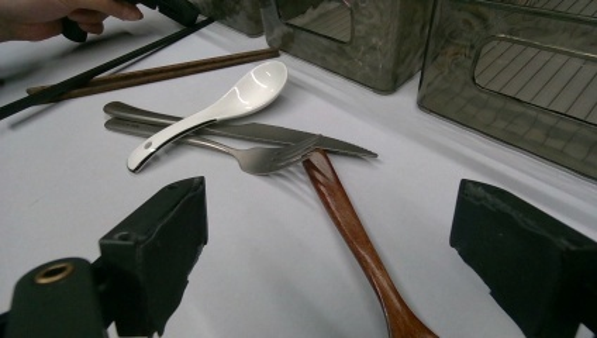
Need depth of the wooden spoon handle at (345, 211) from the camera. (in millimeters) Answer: 163 mm, roughly.
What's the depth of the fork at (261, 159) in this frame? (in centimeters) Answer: Approximately 19.8 cm.
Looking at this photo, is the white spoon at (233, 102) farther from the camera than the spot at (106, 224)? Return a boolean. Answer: true
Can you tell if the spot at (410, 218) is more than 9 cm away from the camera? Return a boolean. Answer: true
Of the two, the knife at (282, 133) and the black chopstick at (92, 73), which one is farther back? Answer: The black chopstick is deeper.
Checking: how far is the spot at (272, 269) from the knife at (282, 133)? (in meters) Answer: Around 0.095 m, point to point.
